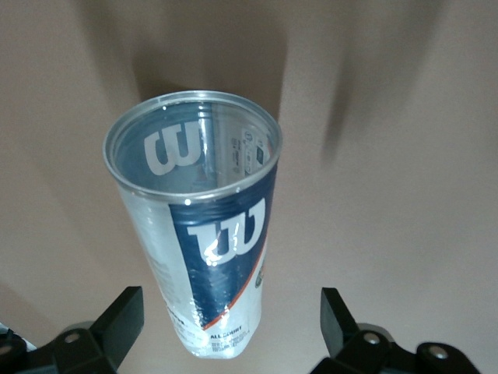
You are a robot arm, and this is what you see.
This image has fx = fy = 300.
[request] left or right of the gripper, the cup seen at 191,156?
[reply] Left, judging by the image.
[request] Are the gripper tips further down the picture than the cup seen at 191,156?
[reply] Yes.
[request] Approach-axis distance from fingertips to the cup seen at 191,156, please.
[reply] Around 0.018 m forward.
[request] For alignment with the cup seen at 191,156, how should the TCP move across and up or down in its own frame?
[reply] Move 0.025 m left and 0.081 m up.
